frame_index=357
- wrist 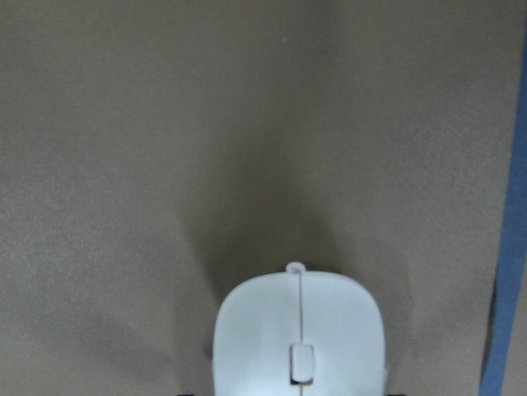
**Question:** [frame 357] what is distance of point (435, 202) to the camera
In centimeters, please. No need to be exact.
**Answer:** 12

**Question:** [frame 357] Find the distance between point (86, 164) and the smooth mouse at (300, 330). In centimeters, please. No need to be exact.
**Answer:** 8

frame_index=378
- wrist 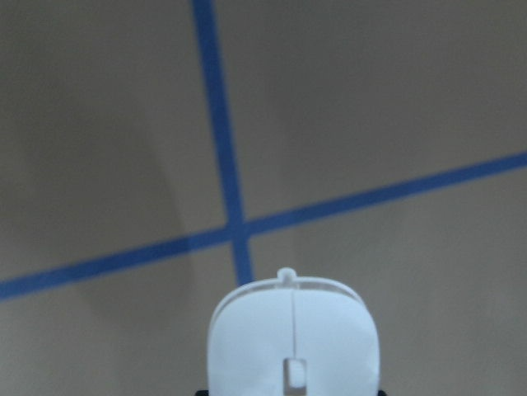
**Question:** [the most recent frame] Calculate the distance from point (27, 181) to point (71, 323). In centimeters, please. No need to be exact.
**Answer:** 8

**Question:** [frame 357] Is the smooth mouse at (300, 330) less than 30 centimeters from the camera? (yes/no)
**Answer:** yes

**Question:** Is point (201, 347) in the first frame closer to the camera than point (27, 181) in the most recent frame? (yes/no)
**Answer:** yes

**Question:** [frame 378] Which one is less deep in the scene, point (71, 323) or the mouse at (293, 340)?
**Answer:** mouse at (293, 340)

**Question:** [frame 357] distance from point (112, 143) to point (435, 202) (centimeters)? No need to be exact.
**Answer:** 10

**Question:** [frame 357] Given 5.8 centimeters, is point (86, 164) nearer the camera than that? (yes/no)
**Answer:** no

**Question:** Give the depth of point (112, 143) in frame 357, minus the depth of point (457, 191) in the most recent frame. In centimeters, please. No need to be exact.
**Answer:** -13

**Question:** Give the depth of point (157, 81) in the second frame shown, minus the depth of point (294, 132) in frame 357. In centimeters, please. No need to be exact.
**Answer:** 7

